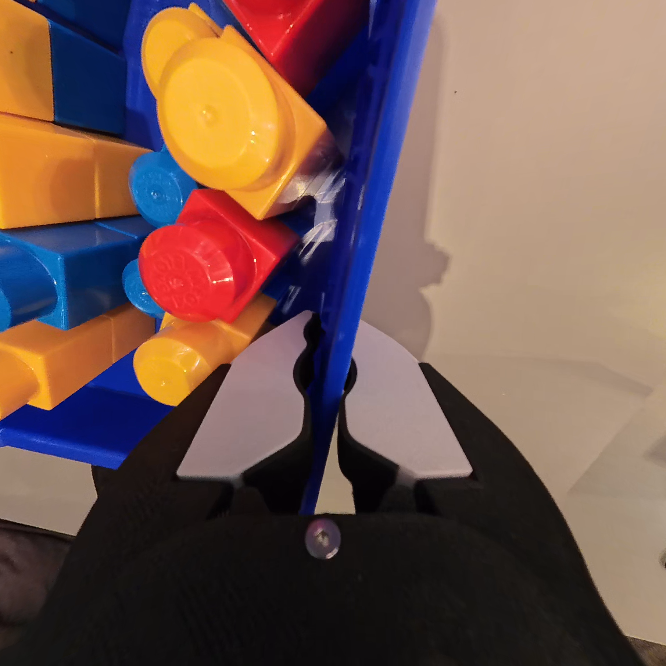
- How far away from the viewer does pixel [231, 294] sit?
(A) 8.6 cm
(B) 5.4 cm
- A
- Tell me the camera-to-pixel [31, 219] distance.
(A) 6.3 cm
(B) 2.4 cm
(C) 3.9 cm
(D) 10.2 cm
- D
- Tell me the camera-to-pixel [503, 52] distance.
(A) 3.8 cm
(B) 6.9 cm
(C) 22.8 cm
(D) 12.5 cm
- D
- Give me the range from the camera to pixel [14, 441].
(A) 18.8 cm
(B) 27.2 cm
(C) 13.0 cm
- A
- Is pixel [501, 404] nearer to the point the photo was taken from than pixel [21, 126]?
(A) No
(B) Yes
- A
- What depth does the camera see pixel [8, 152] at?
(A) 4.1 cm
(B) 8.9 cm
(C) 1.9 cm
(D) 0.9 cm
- B
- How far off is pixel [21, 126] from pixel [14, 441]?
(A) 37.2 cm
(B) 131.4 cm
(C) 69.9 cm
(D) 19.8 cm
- D
